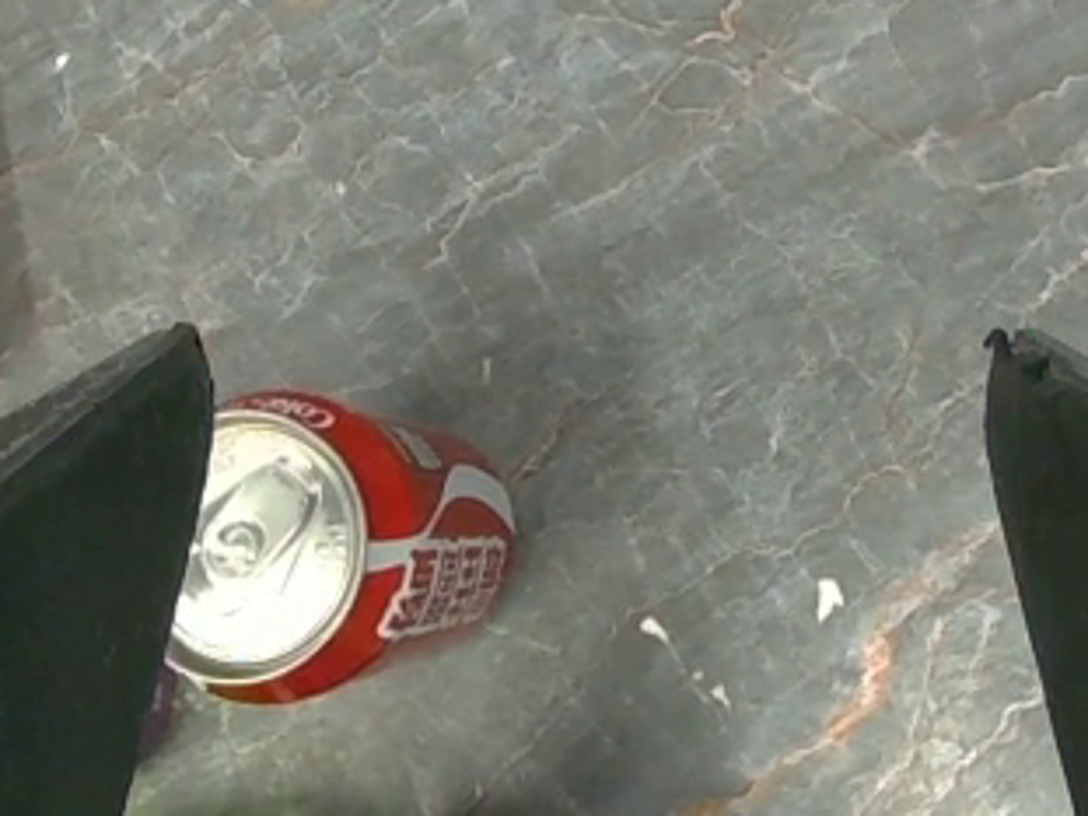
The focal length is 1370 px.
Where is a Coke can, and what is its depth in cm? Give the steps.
Location: (355, 534)
Opposite edges: (319, 692), (378, 422)
Span in pixels = sqrt((378 - 319)^2 + (692 - 422)^2) = 276 px
Physical span: about 5.5 cm
Distance = focal length * physical span / span in pixels = 1370 * 5.5 / 276 = 27.3 cm
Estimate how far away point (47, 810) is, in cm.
10.7
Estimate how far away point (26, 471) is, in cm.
10.5
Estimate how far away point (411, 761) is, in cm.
37.0
